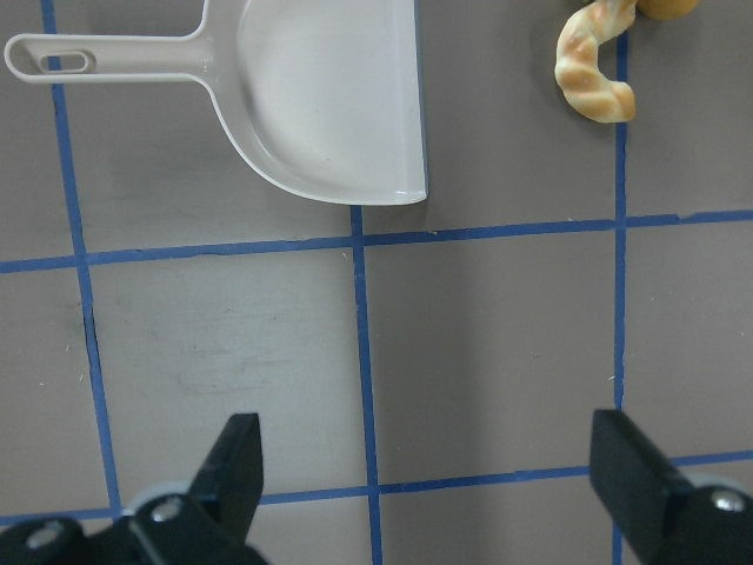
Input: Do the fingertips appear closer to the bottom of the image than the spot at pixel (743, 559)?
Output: no
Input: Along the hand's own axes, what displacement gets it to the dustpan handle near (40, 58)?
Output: 25.5 centimetres to the left, 14.3 centimetres up and 24.6 centimetres forward
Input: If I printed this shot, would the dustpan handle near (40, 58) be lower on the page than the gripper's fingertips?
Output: no
